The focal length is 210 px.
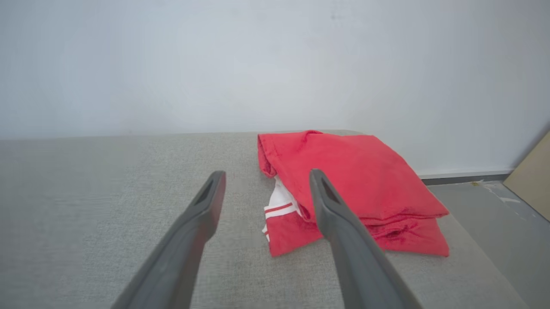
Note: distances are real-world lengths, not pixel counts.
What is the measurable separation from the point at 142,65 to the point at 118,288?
46.3 cm

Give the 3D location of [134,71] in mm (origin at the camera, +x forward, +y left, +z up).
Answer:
(461, 312, 225)

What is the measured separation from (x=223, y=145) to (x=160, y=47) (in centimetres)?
27.1

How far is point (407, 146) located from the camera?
2.257ft

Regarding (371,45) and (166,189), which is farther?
(371,45)

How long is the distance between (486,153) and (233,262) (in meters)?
1.021

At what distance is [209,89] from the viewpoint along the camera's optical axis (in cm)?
50.6

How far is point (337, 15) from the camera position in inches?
17.41

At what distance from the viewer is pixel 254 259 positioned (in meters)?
0.213

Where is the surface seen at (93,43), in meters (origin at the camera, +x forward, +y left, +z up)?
(0.418, 0.377, 0.267)

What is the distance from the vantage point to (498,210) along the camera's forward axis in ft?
2.445

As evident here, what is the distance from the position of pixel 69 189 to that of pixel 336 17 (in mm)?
566

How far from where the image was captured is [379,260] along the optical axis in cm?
6.2

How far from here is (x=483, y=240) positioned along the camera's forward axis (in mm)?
644

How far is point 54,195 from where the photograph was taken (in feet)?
0.837

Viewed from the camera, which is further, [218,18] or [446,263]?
[218,18]

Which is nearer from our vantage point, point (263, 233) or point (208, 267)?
point (208, 267)
